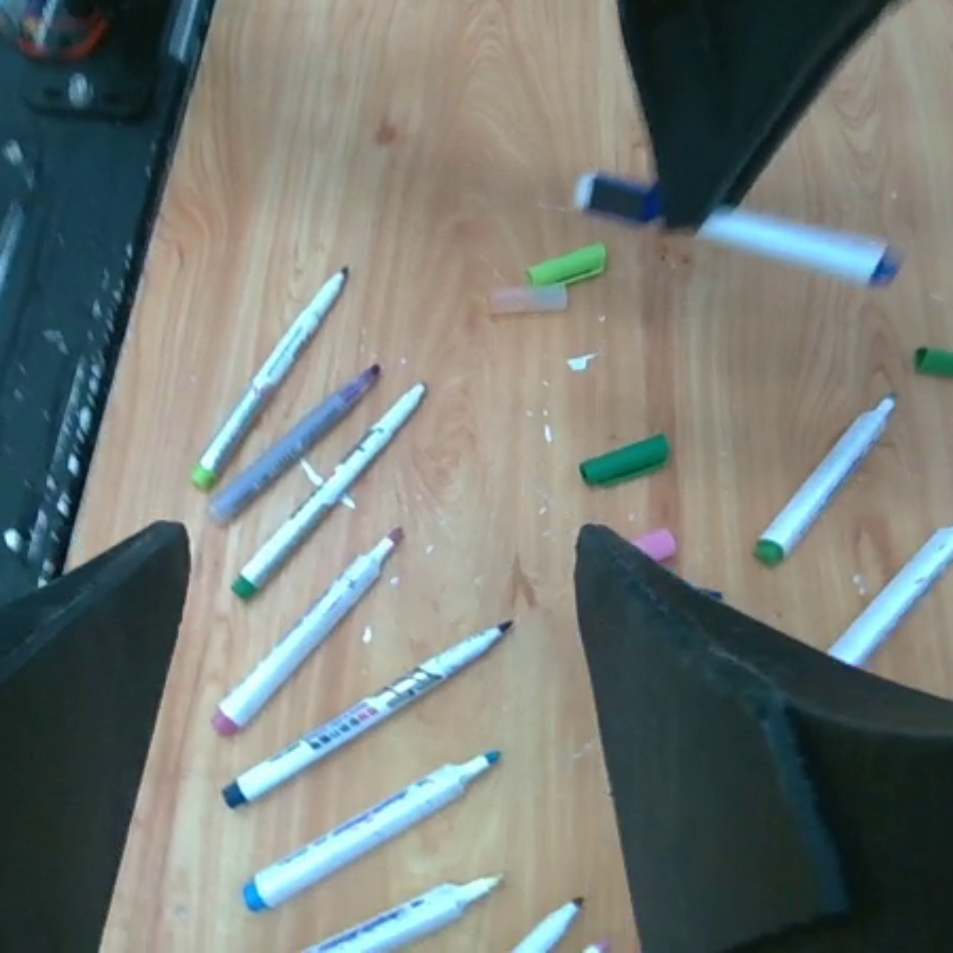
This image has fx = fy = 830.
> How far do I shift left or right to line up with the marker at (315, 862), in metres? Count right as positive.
-0.031
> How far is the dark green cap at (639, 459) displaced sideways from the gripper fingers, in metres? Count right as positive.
+0.109
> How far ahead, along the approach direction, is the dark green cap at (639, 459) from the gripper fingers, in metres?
0.155
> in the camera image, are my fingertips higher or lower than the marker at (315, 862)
higher
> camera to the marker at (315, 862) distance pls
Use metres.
0.313
